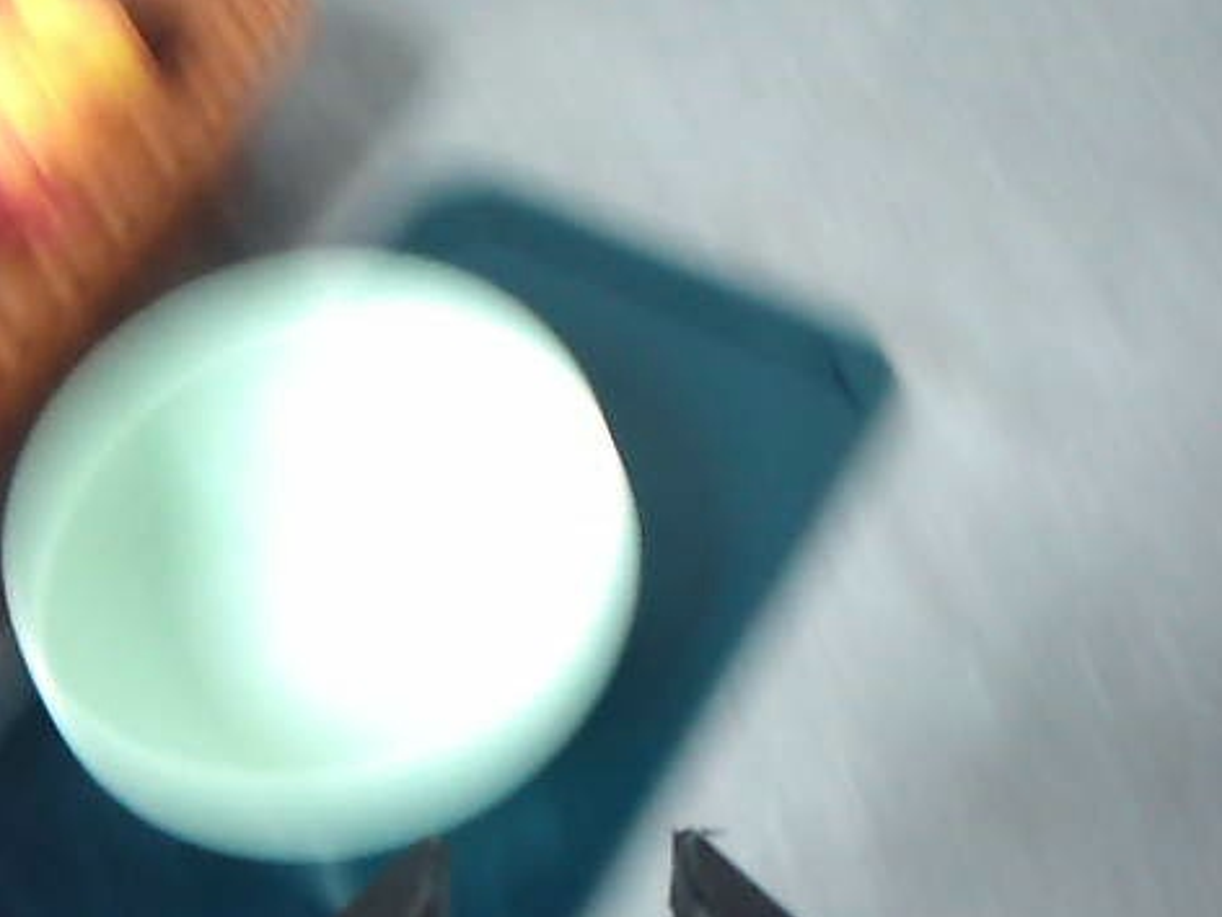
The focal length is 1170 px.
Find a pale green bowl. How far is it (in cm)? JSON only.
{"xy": [322, 542], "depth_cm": 30.1}
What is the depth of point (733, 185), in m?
0.35
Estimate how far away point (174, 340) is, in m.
0.27
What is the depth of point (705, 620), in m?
0.30
